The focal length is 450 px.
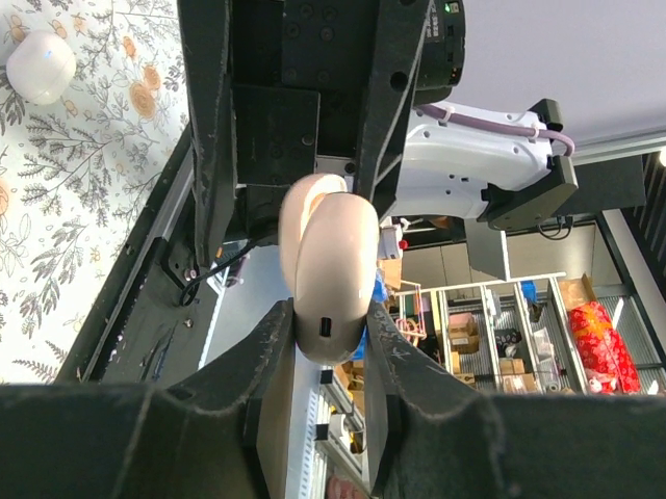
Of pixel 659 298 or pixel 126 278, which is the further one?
pixel 659 298

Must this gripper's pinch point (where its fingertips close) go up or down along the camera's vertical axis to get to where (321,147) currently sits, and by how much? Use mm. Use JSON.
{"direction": "up", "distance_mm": 71}

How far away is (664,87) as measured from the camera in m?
0.719

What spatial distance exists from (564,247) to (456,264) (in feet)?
3.381

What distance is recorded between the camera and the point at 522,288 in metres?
4.138

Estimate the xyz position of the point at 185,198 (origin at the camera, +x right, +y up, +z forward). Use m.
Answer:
(-0.176, 0.061, 0.534)

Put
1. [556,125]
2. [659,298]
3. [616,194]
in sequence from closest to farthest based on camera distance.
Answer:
[556,125]
[616,194]
[659,298]

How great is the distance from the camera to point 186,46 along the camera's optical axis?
178 mm

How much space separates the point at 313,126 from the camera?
21.3 cm

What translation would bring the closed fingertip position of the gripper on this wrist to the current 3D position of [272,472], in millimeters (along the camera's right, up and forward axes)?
(-10, -24, -61)

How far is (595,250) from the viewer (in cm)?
422.3

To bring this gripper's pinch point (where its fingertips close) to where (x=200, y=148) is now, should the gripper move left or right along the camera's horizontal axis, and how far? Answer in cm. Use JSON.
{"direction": "left", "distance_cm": 4.9}

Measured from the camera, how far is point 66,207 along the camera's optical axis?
1.207 ft

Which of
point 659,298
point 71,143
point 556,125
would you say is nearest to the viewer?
point 71,143

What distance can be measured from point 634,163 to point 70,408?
42.54 inches

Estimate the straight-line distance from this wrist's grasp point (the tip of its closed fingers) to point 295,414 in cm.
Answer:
64.6

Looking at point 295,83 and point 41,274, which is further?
point 41,274

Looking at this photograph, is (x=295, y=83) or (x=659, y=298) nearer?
(x=295, y=83)

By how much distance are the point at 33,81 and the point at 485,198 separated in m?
0.421

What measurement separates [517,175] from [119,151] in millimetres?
385

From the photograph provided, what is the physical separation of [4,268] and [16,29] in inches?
7.47

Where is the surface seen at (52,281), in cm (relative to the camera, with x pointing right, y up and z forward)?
(-21.7, -2.5, 34.4)

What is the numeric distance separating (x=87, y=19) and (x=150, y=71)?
89 mm

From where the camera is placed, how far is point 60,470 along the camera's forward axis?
0.030m

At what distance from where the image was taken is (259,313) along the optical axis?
67.5cm

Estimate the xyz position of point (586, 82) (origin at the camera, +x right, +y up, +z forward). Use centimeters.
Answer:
(41.2, 27.2, 72.3)

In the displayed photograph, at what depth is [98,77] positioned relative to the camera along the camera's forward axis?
426 millimetres
